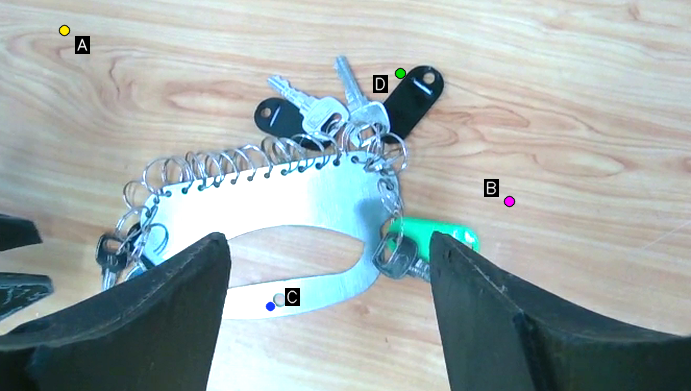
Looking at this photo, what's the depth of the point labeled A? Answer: 277 mm
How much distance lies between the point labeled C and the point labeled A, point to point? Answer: 219 mm
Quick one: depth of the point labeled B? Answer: 240 mm
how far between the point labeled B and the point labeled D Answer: 91 mm
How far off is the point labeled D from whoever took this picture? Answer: 249 mm
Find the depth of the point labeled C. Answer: 253 mm
